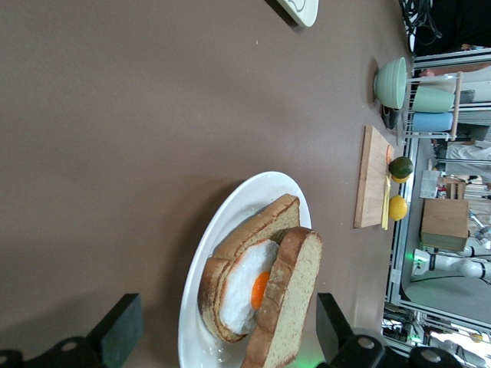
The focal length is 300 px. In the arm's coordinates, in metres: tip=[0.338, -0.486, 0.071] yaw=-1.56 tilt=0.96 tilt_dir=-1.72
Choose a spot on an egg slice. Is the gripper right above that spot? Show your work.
Egg slice: pixel (241, 285)
Spot straight below the gripper: (142, 263)
Gap right in the image: about 0.076 m
Gap up in the image: about -0.045 m
Image right, in the arm's axes = (cos(yaw), sin(yaw)) = (cos(-1.56), sin(-1.56)) = (0.011, -1.000)
Image up, in the arm's axes = (-sin(yaw), cos(yaw)) = (1.000, 0.011)
Move = gap right * image right + gap up * image up = 0.076 * (0.011, -1.000) + (-0.045) * (1.000, 0.011) = (-0.044, -0.076) m
Goal = tip + move = (0.338, -0.486) + (-0.044, -0.076) = (0.294, -0.562) m
Distance to move = sqrt((-0.044)^2 + (-0.076)^2) = 0.088 m
Lined up (within 0.02 m)? 0.088 >= 0.02, so no
